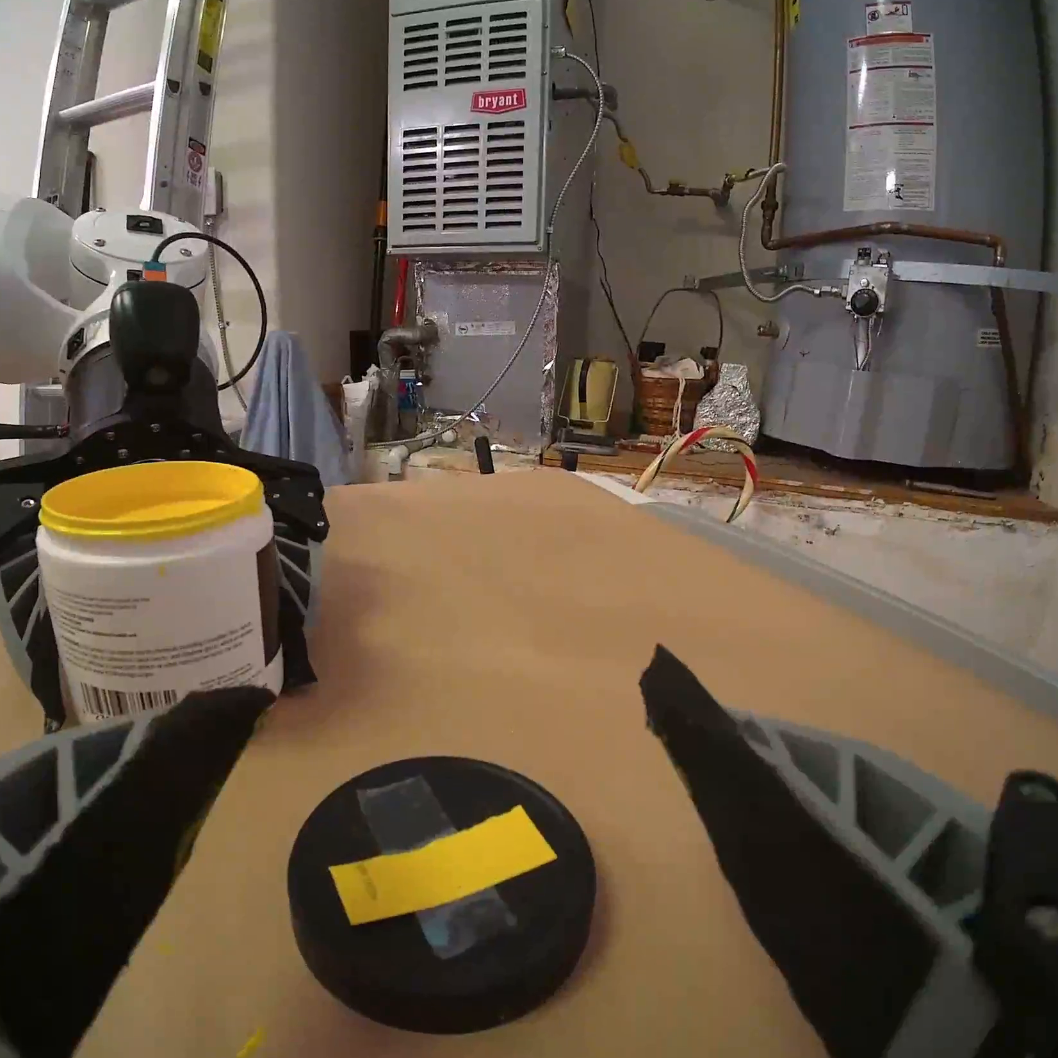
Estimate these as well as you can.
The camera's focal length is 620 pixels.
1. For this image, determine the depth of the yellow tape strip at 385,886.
Approximately 13.6 cm.
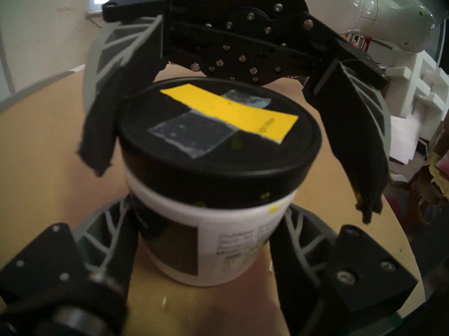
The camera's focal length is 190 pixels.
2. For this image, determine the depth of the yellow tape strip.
Approximately 6.8 cm.
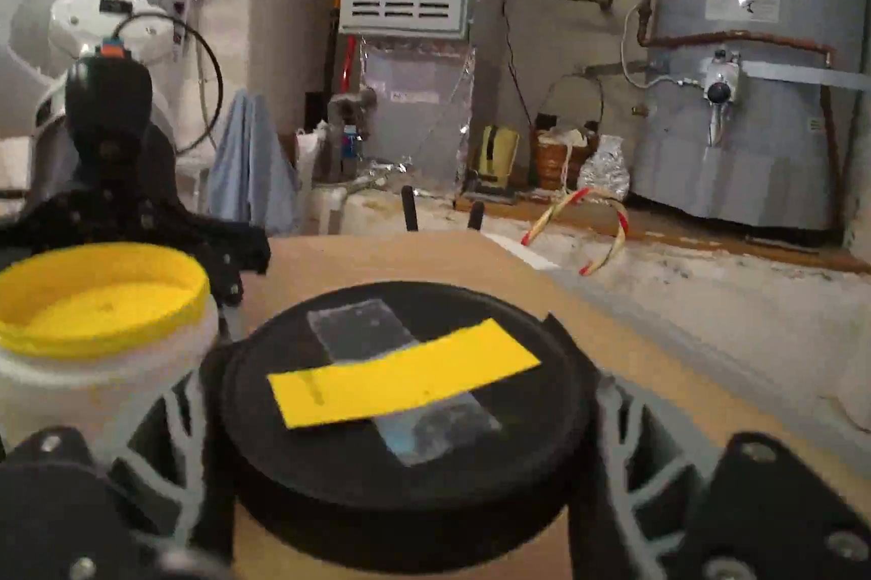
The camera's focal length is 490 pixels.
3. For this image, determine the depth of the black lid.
Approximately 7.0 cm.
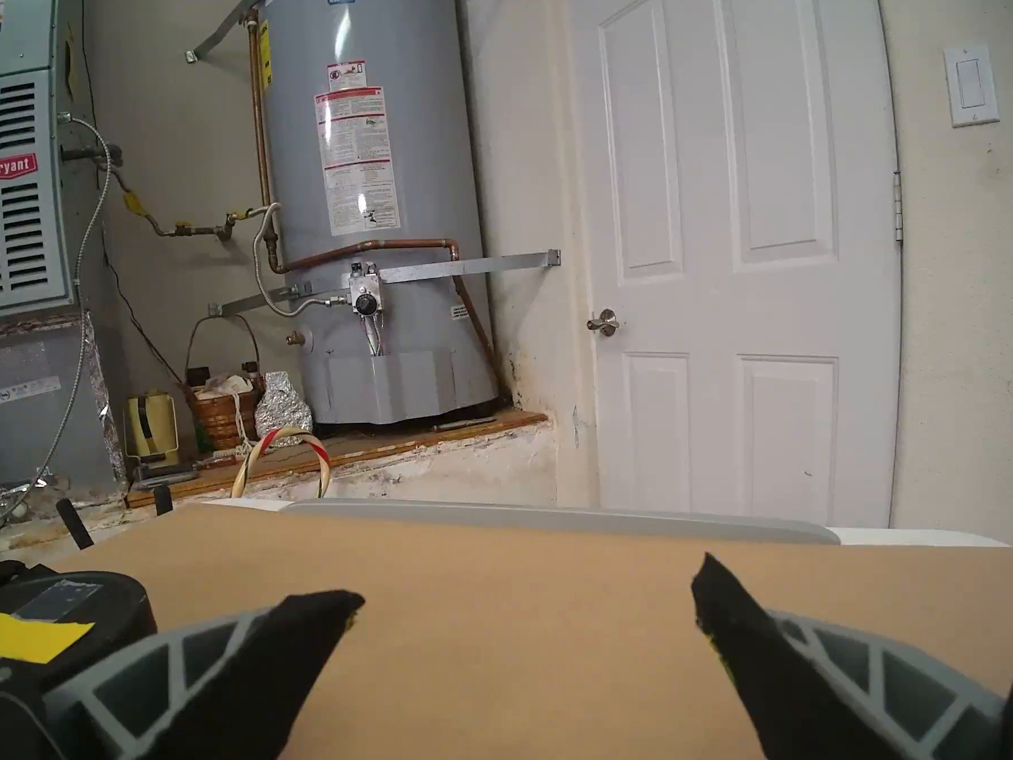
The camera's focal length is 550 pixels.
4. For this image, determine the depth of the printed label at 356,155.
Approximately 139.5 cm.
